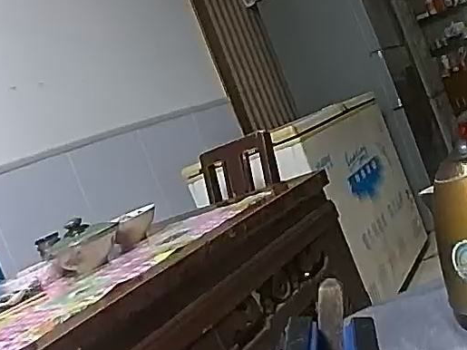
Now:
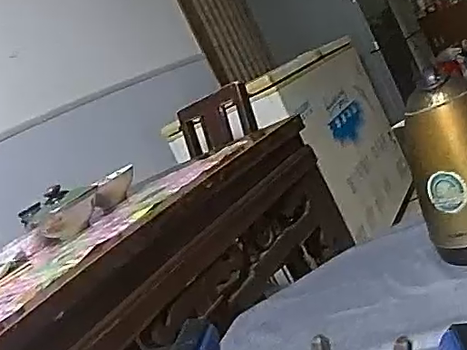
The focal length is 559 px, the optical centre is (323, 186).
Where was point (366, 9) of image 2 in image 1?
[392, 66]
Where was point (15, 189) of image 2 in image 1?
[34, 217]
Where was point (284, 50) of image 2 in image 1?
[307, 100]
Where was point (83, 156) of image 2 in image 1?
[103, 189]
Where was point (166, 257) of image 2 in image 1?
[185, 302]
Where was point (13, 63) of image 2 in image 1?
[40, 89]
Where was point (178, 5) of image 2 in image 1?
[206, 48]
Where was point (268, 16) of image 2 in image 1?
[295, 66]
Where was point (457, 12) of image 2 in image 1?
out of view
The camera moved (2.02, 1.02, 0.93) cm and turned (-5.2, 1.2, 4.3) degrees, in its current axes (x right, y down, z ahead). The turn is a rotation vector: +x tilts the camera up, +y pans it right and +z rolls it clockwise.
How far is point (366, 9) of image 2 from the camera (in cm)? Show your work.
Match in image 1: (392, 66)
Lens distortion: too large to triangulate
Estimated depth: about 309.7 cm
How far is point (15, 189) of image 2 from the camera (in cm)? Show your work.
Match in image 1: (34, 217)
Lens distortion: too large to triangulate
Estimated depth: about 160.1 cm
